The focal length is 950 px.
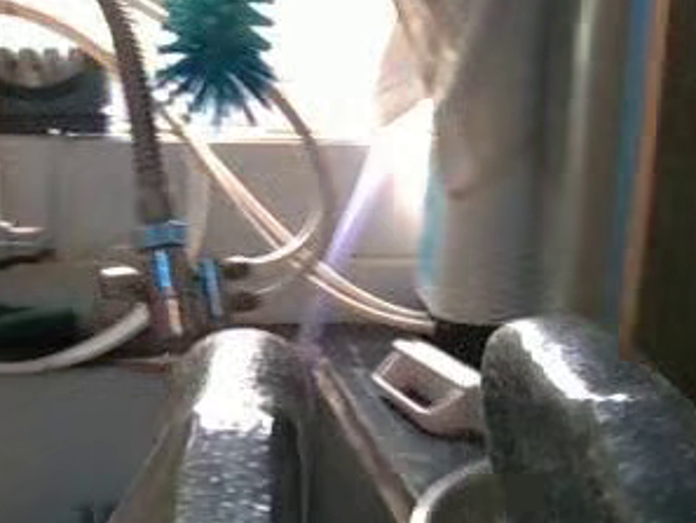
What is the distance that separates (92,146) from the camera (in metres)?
0.605

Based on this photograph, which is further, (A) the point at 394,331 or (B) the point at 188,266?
(A) the point at 394,331

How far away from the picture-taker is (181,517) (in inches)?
2.38

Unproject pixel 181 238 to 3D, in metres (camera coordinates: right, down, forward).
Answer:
(-0.077, -0.011, 0.423)

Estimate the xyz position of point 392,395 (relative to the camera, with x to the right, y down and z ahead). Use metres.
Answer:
(0.021, 0.066, 0.464)

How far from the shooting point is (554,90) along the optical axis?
475 mm

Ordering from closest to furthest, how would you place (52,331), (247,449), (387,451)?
(247,449) → (387,451) → (52,331)

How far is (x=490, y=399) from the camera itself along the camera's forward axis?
0.327 ft

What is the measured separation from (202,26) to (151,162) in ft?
0.234

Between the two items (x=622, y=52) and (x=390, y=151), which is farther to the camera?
(x=390, y=151)

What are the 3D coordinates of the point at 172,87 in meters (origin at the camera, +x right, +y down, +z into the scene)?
(-0.085, -0.082, 0.445)

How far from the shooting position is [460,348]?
0.540 metres

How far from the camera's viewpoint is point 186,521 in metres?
0.060

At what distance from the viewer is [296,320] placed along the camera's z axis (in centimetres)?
63.3

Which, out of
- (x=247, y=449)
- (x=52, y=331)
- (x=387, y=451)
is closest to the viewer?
(x=247, y=449)

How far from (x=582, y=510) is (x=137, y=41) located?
1.329 feet

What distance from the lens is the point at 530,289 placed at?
487mm

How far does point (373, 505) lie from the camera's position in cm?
38.2

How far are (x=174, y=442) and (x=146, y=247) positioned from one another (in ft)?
1.182

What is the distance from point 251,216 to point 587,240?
0.205 metres

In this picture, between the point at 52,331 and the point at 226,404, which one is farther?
the point at 52,331

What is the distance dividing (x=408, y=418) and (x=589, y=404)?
0.380m

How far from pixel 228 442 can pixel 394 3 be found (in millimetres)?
519
